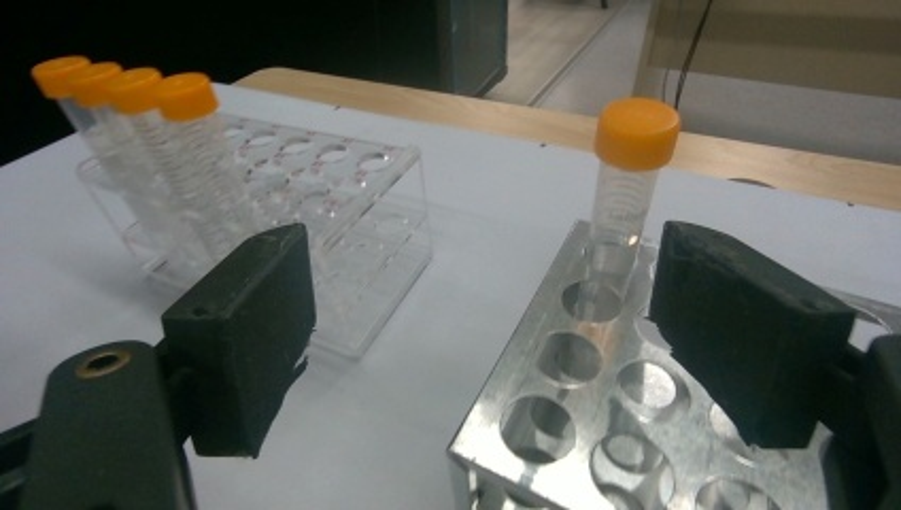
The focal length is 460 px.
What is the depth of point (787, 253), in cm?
25.8
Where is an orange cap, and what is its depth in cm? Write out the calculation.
Location: (636, 134)
Edge pixels: (596, 134), (676, 134)
Apparent span = 676 - 596 = 80 px
Physical span ≈ 2.0 cm
Depth = focal length · physical span / apparent span = 460 · 2.0 / 80 = 11.5 cm
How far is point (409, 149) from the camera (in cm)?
22.2
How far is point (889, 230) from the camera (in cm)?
26.8
